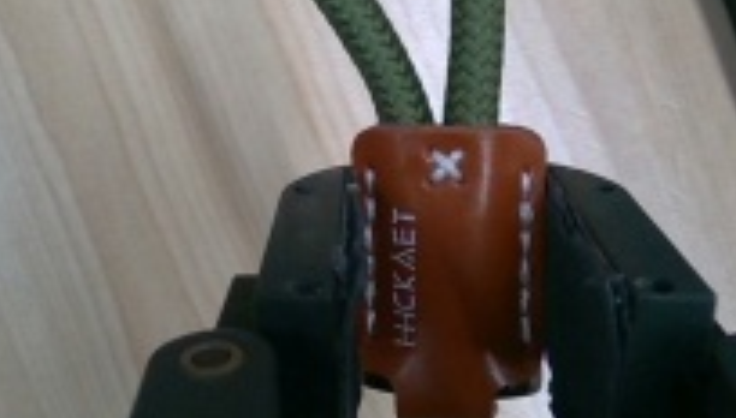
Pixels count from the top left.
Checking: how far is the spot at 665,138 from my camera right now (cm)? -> About 22.2 centimetres
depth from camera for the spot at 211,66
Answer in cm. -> About 21.7 centimetres
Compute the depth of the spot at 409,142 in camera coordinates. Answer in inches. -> About 3.7 inches
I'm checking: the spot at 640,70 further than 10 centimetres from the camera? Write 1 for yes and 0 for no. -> 1
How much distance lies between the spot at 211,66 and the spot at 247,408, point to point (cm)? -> About 16.7 centimetres
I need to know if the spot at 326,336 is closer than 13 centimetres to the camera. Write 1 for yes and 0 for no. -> 1
